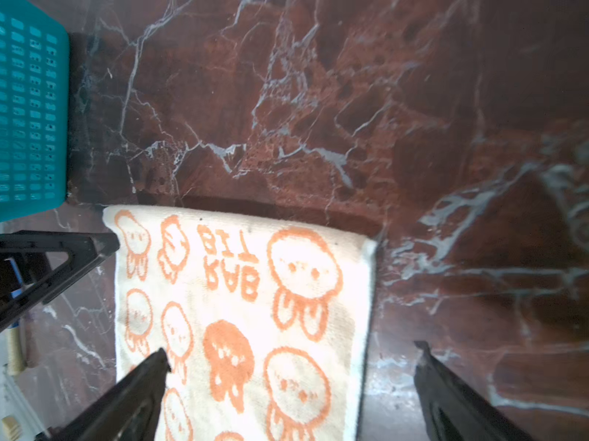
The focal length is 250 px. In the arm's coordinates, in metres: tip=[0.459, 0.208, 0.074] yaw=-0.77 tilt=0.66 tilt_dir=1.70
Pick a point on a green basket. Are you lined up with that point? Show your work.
Green basket: at (5, 43)
Where the gripper would land if lowered vertically: (334, 309)
Error right in the image ≈ -0.300 m
Error up in the image ≈ 0.195 m
Image right, in the arm's axes = (cos(yaw), sin(yaw)) = (cos(-0.77), sin(-0.77)) = (0.718, -0.696)
Image up, in the arm's axes = (-sin(yaw), cos(yaw)) = (0.696, 0.718)
Move = error right × image right + error up × image up = -0.300 × (0.718, -0.696) + 0.195 × (0.696, 0.718) = (-0.080, 0.349) m
Target = tip + move = (0.459, 0.208) + (-0.080, 0.349) = (0.379, 0.557) m
Length of the move = √((-0.080)² + 0.349²) = 0.358 m
Lined up (within 0.02 m)? 0.358 ≥ 0.02, so no
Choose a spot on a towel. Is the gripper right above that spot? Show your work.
Towel: at (248, 293)
Where the gripper would land if lowered vertically: (334, 309)
Error right in the image ≈ -0.063 m
Error up in the image ≈ -0.003 m
Image right, in the arm's axes = (cos(yaw), sin(yaw)) = (cos(-0.77), sin(-0.77)) = (0.718, -0.696)
Image up, in the arm's axes = (-sin(yaw), cos(yaw)) = (0.696, 0.718)
Move = error right × image right + error up × image up = -0.063 × (0.718, -0.696) + (-0.003) × (0.696, 0.718) = (-0.047, 0.042) m
Target = tip + move = (0.459, 0.208) + (-0.047, 0.042) = (0.412, 0.250) m
Length of the move = √((-0.047)² + 0.042²) = 0.063 m
Lined up (within 0.02 m)? 0.063 ≥ 0.02, so no
